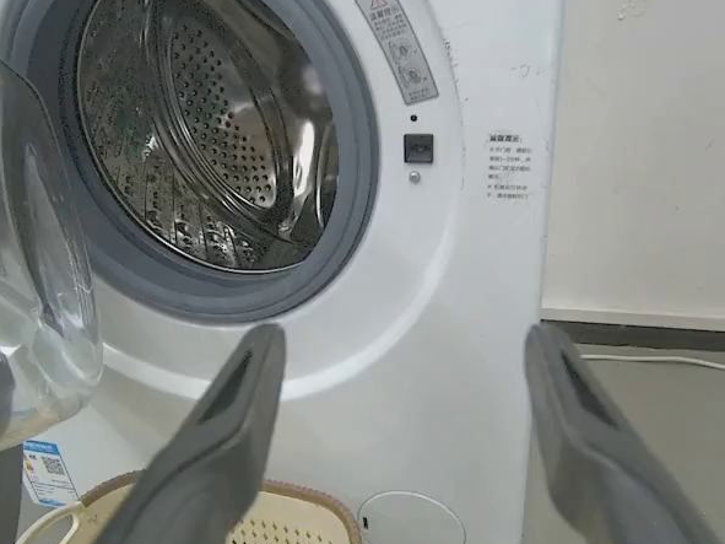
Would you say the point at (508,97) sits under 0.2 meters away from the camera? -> Nope.
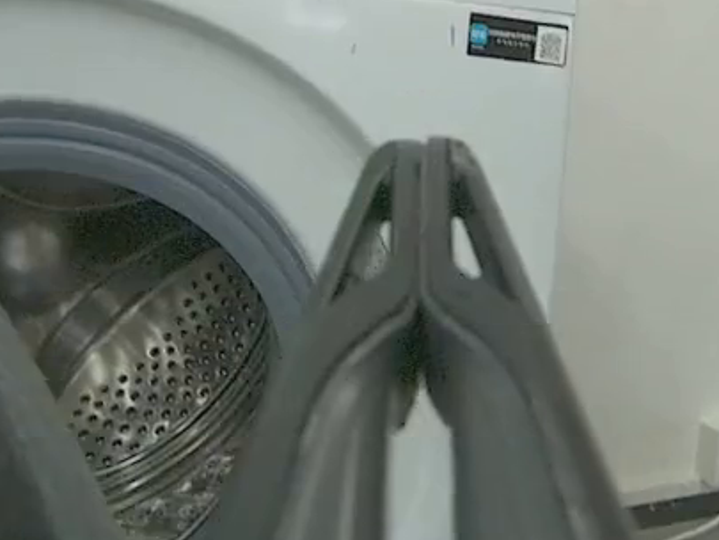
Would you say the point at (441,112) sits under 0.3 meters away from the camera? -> Nope.
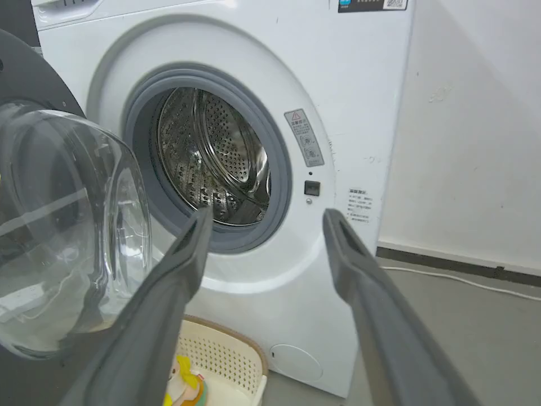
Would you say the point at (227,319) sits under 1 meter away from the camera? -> Yep.
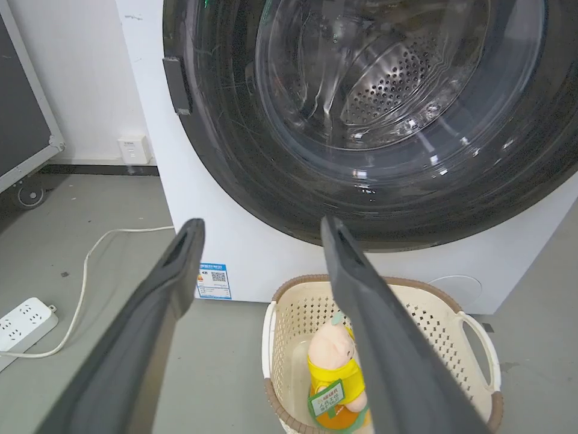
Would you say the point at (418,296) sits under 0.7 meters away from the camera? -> Yep.
